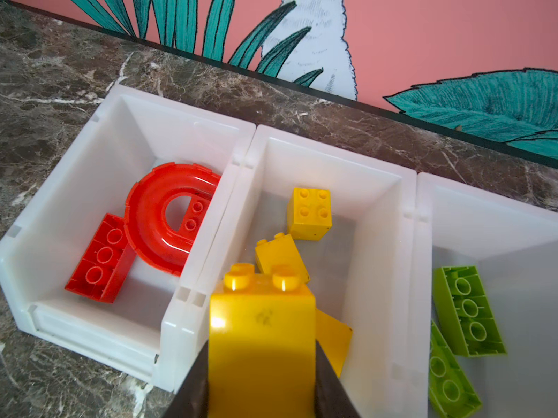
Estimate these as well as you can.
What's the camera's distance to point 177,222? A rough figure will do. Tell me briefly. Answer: About 8 inches from the camera.
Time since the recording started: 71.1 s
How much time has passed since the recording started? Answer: 71.1 seconds have passed since the recording started.
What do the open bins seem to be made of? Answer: The bins seem to be made of plastic.
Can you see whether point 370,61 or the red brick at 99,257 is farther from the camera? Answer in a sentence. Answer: My answer is point 370,61.
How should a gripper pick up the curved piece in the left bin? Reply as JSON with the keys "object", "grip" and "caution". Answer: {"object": "curved piece in the left bin", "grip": "pinch the curved band across its inner and outer edges", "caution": "avoid knocking the bin wall and the pieces next to it"}
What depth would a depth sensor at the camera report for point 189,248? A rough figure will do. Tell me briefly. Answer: About 7 inches.
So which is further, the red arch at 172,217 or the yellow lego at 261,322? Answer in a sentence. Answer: The red arch is more distant.
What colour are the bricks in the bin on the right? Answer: The bricks in the right bin are green.
